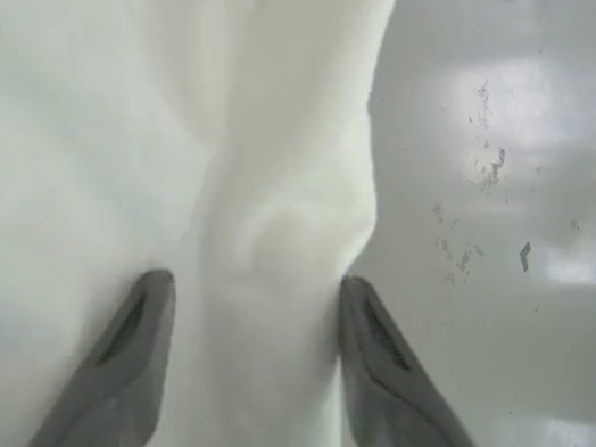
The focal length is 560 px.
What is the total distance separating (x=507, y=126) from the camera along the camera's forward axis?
1080 mm

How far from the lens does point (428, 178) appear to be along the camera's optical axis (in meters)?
0.889

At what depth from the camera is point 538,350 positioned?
121.1 cm

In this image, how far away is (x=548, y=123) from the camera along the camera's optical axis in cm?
120.6

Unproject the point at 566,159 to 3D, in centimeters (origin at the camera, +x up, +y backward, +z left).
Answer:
(13.6, -128.0, -57.6)

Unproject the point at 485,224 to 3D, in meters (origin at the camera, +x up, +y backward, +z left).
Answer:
(-0.003, -1.028, -0.325)

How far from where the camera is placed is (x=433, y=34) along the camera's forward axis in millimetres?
892

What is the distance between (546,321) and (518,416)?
212 mm

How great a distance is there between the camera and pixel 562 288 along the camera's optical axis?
4.221 ft

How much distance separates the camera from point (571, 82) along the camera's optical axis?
1285 millimetres

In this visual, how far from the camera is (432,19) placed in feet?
2.921

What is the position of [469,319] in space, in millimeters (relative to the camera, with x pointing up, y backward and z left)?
(-165, -997, -290)

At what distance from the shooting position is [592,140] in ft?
4.538
